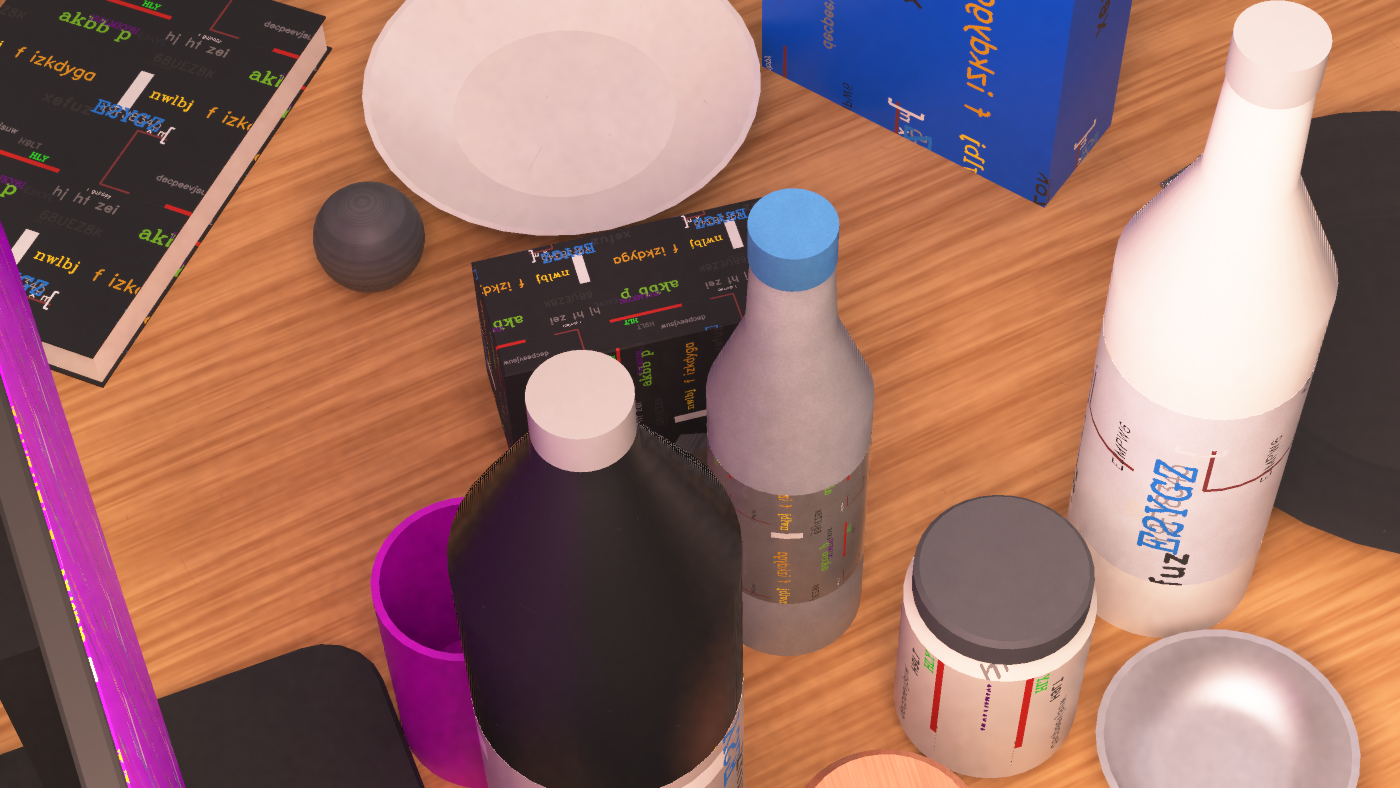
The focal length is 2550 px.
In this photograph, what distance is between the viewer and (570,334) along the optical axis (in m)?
1.00

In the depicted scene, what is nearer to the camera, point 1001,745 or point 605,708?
point 605,708

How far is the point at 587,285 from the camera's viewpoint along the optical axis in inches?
39.92

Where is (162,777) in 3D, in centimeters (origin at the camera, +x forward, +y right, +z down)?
(68.2, -14.4, 10.3)

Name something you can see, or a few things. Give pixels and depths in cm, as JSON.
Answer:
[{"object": "bottle", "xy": [1209, 346], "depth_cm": 85.1}]

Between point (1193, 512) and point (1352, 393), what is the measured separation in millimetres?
170

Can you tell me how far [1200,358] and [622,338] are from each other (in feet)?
0.80

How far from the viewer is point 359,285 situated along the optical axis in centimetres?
108.7

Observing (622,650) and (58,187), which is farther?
(58,187)

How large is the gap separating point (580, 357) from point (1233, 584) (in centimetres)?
38.1

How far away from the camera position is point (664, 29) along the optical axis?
1185 millimetres

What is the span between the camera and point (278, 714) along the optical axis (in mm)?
979

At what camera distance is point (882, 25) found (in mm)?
1109

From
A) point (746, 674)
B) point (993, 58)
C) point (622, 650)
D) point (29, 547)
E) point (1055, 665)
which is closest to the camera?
point (29, 547)

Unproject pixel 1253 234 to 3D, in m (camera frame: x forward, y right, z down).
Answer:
(0.828, 0.180, -0.052)

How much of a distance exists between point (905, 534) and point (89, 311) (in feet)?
1.17

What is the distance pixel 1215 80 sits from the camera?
46.22 inches

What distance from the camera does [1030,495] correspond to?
104.3 cm
